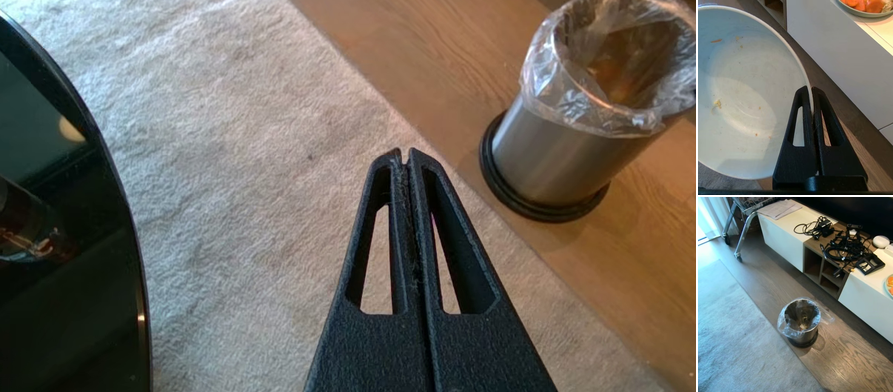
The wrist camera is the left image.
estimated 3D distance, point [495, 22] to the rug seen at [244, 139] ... 58.0cm
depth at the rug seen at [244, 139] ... 88.3cm
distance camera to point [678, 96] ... 57.0cm
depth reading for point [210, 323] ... 74.7cm
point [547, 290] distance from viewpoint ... 76.9cm
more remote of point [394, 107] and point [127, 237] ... point [394, 107]
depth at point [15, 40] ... 40.5cm
